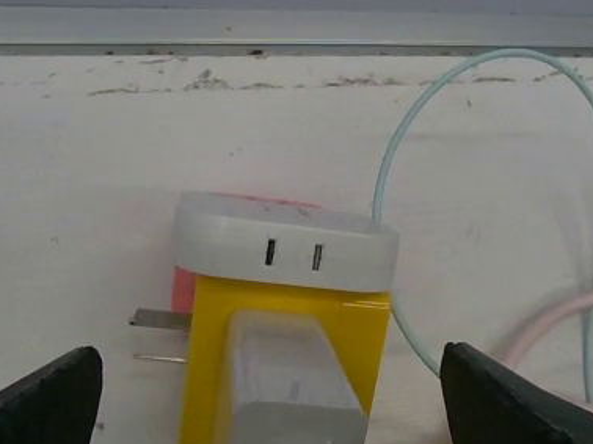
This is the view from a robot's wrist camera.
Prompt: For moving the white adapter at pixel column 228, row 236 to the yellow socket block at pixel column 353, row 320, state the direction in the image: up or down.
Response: down

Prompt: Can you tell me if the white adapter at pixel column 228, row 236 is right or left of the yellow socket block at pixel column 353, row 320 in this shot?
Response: left

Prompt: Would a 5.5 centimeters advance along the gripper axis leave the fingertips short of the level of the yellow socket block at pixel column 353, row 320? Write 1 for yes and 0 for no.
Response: 0

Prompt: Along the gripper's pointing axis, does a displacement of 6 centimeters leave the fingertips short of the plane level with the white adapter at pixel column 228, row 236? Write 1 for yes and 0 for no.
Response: 0

